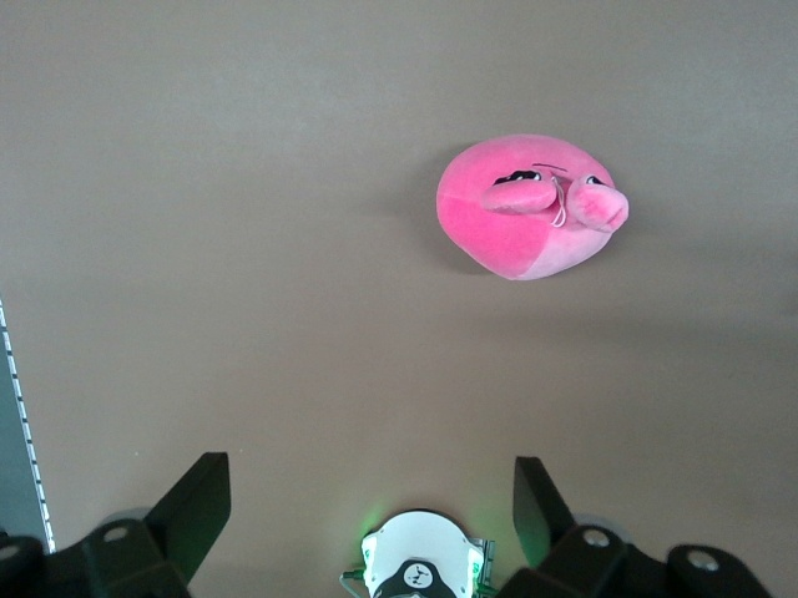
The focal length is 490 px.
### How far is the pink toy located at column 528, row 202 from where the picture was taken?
0.385 m

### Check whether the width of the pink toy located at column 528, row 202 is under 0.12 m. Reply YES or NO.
NO

